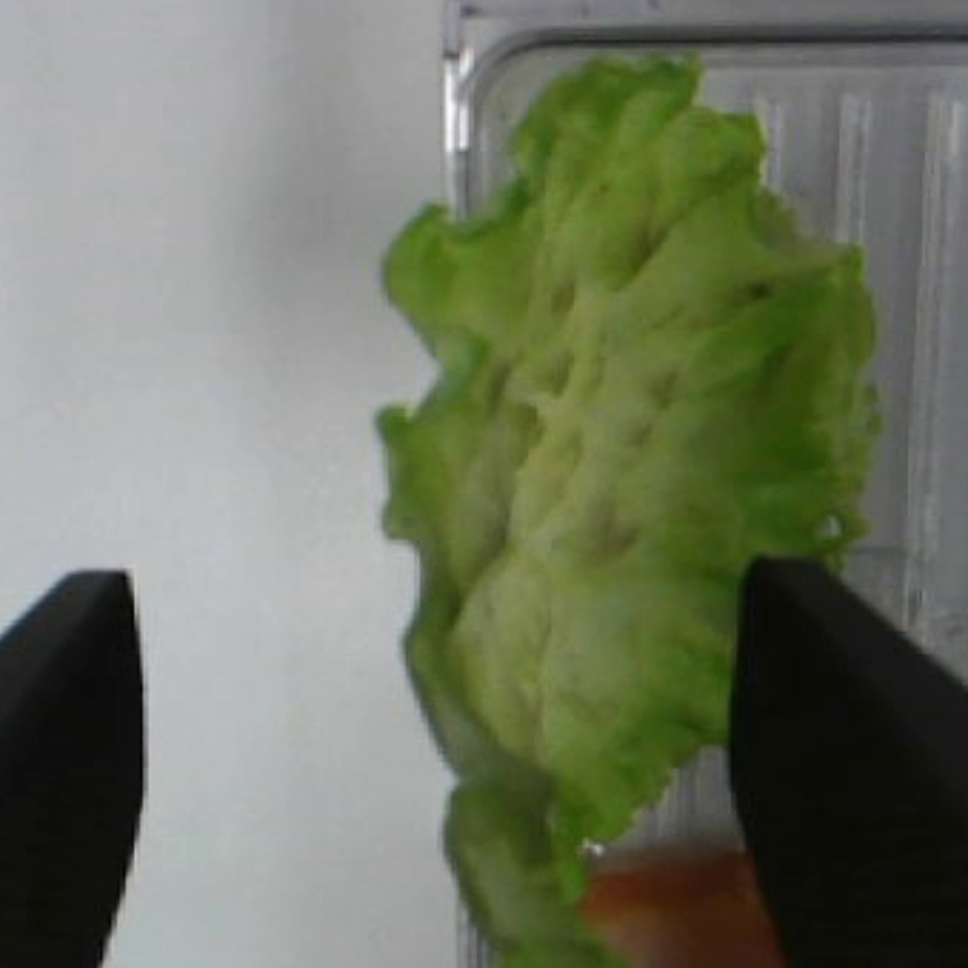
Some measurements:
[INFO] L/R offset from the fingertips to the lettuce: Right 2.7cm.
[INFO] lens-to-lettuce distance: 17.3cm.
